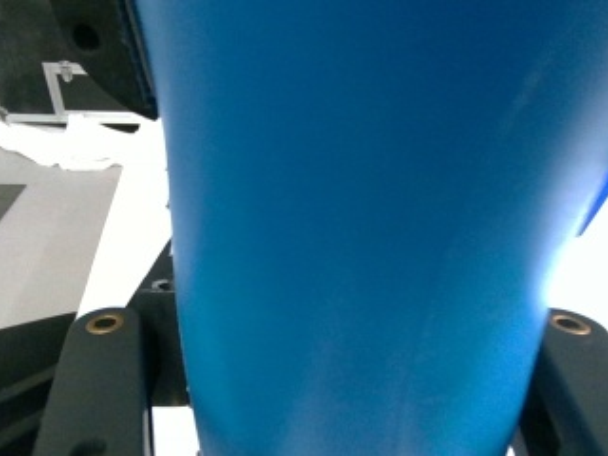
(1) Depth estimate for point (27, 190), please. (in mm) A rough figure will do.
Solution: 1582
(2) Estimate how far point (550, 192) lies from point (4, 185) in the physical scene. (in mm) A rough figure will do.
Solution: 2008
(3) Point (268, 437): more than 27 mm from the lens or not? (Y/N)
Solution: Y
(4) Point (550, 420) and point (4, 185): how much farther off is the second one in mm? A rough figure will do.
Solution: 1530
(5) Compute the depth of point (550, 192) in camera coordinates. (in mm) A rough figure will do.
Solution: 48
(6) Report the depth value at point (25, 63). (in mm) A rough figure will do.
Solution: 1723
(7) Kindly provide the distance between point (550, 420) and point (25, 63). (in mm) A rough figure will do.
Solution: 2224
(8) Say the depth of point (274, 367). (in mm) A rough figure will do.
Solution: 58
